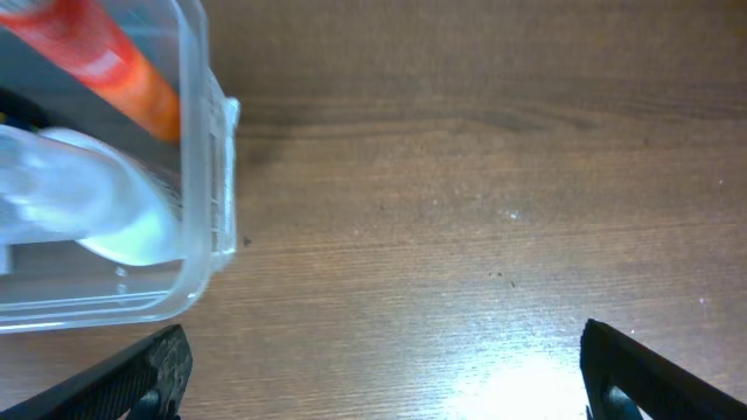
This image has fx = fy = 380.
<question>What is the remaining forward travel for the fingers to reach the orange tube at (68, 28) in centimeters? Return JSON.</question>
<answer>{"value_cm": 6.6}</answer>
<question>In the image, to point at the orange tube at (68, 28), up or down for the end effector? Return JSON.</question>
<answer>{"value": "up"}</answer>
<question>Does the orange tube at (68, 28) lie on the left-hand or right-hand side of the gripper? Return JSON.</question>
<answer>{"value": "left"}</answer>
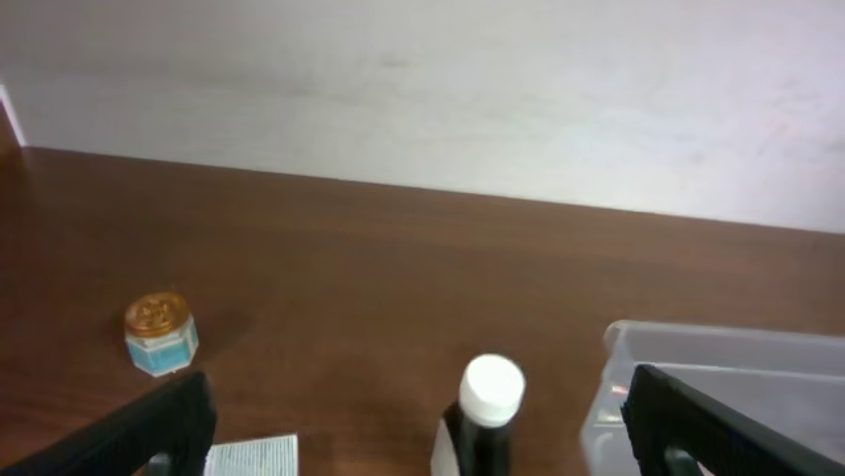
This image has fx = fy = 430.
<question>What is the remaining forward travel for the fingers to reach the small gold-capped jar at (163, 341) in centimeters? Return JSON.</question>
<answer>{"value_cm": 16.4}</answer>
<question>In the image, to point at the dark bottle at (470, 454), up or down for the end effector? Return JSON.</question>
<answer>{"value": "down"}</answer>
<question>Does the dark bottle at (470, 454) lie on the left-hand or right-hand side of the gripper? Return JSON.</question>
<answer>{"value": "right"}</answer>
